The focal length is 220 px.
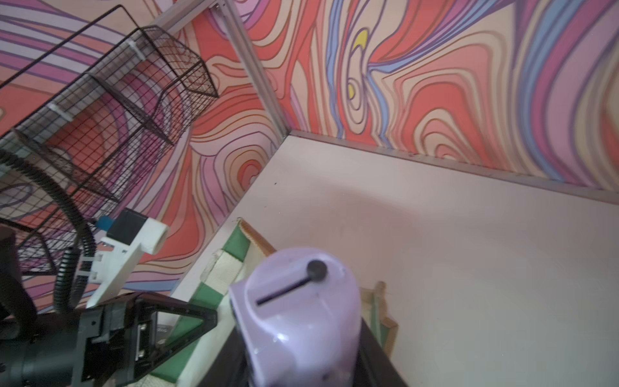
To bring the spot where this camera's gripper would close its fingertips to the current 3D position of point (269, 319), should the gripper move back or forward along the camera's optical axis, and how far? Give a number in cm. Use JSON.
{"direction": "back", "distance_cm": 3.6}

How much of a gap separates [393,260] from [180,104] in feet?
1.82

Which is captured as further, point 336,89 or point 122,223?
point 336,89

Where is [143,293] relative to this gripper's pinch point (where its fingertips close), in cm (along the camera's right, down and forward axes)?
(-16.1, 4.5, 12.7)

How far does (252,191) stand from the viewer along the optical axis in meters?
0.62

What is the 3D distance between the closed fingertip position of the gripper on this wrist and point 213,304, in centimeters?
20.6

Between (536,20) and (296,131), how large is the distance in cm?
55.0

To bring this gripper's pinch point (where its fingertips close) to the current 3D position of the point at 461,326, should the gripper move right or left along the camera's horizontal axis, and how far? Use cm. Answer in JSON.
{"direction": "right", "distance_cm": 24.0}

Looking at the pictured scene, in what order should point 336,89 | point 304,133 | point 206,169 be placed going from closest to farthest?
1. point 336,89
2. point 206,169
3. point 304,133

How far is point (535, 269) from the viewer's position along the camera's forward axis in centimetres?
33.1

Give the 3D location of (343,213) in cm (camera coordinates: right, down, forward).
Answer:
(9.8, 4.3, 49.4)

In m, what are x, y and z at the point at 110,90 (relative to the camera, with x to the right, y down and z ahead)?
(-0.329, -0.166, 0.375)

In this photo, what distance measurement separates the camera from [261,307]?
0.06 meters

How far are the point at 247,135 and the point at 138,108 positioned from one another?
28.7 centimetres

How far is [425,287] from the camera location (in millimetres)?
365

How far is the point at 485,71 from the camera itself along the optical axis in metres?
0.33

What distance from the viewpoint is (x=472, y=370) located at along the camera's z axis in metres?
0.29

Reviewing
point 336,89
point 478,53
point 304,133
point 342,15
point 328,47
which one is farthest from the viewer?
point 304,133

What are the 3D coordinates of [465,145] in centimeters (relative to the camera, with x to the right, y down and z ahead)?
(32.5, -8.7, 42.6)

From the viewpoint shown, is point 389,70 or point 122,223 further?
point 389,70

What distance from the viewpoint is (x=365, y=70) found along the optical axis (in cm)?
44.1

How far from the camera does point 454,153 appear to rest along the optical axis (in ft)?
1.47

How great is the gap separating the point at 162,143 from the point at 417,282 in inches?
23.18

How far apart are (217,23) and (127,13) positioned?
0.21 m

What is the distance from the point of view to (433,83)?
38.2 centimetres

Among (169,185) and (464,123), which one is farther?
(169,185)

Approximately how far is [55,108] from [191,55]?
24.6cm
